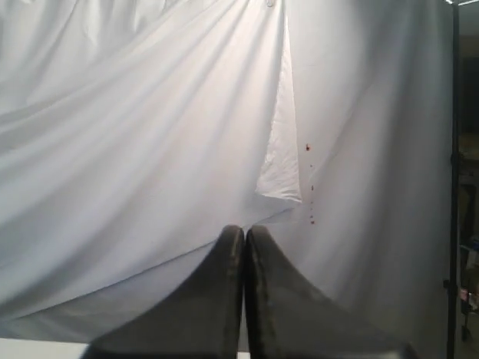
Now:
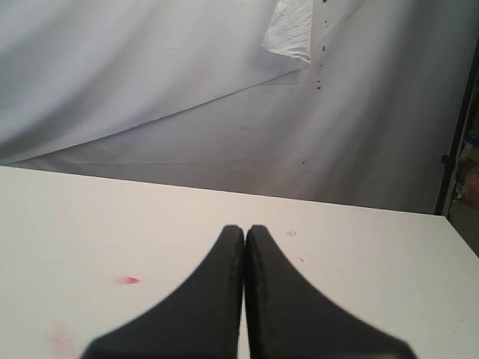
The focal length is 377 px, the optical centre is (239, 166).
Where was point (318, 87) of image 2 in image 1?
[312, 222]
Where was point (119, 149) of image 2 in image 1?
[121, 298]
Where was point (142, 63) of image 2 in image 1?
[145, 212]
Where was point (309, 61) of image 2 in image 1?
[300, 201]
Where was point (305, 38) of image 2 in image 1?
[294, 182]
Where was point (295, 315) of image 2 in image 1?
on the gripper
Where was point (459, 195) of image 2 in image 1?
[474, 307]
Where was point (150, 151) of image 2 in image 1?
[151, 297]
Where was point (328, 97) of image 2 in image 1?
[322, 232]
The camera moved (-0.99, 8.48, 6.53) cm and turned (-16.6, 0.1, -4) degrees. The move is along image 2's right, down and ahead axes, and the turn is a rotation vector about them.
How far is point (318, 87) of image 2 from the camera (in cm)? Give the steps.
Same point in image 1: (312, 222)
Lens distortion: small
With the camera's turn undone = (312, 222) rotated by (16.6, -0.1, 4) degrees = (311, 117)
Disparity in y = 117 - 87 = 30 px
Pixels from centre = 117 - 166 = -49 px
Depth = (focal length · move down - pixels from centre · move ahead) / disparity = (377 · 8.48 - (-49) · 6.53) / 30 = (3196.96 - (-319.97)) / 30 = 3516.93 / 30 = 117.2 cm
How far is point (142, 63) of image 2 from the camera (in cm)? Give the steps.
Same point in image 1: (145, 212)
Lens distortion: small
With the camera's turn undone = (145, 212) rotated by (16.6, -0.1, 4) degrees = (144, 95)
Disparity in y = 95 - 63 = 32 px
Pixels from centre = 95 - 166 = -71 px
Depth = (focal length · move down - pixels from centre · move ahead) / disparity = (377 · 8.48 - (-71) · 6.53) / 32 = (3196.96 - (-463.63)) / 32 = 3660.59 / 32 = 114.4 cm
